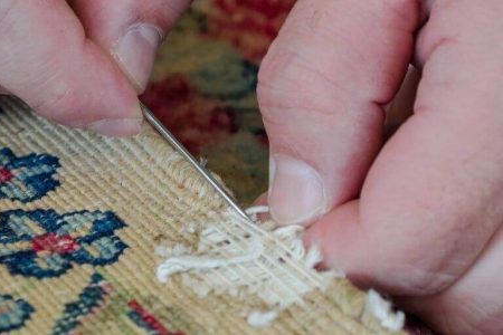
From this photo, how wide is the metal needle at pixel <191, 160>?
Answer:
0.1 cm.
